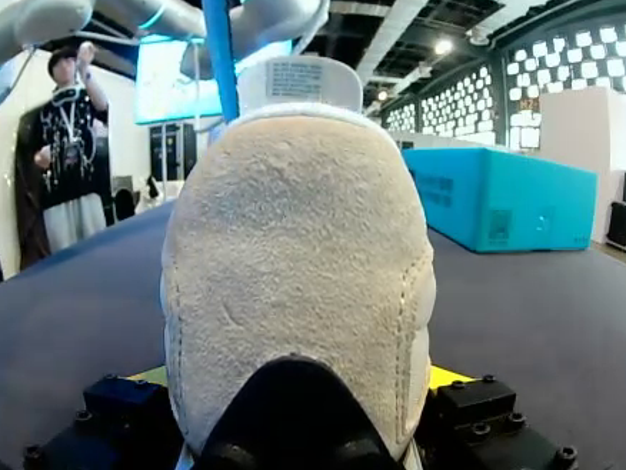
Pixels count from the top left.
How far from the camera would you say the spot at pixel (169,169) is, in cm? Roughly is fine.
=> Roughly 425 cm.
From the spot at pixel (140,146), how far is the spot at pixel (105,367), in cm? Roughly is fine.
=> About 489 cm.
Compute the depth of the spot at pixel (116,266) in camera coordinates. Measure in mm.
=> 311 mm.
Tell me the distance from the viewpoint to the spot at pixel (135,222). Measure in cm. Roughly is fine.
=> Depth: 57 cm.
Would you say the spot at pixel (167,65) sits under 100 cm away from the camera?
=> No.
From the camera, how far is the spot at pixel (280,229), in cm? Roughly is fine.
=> 6 cm or so.
